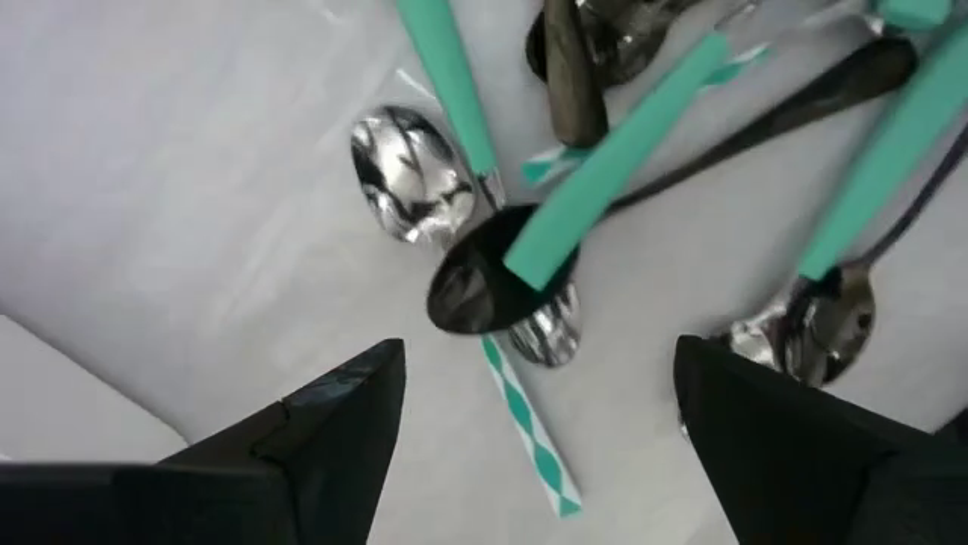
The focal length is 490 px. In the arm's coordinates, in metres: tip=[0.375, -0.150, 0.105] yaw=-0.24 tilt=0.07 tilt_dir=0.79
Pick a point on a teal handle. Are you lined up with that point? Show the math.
Teal handle: pixel (563, 220)
Going straight down, the gripper lands at: (508, 267)
Gap right in the image ≈ 0.020 m
Gap up in the image ≈ 0.018 m
Image right, in the arm's axes = (cos(yaw), sin(yaw)) = (cos(-0.24), sin(-0.24)) = (0.971, -0.238)
Image up, in the arm's axes = (-sin(yaw), cos(yaw)) = (0.238, 0.971)
Move = gap right × image right + gap up × image up = 0.020 × (0.971, -0.238) + 0.018 × (0.238, 0.971) = (0.024, 0.013) m
New position = tip + move = (0.375, -0.150) + (0.024, 0.013) = (0.399, -0.137) m
Length of the move = √(0.024² + 0.013²) = 0.027 m
Lined up (within 0.02 m)? 0.027 ≥ 0.02, so no
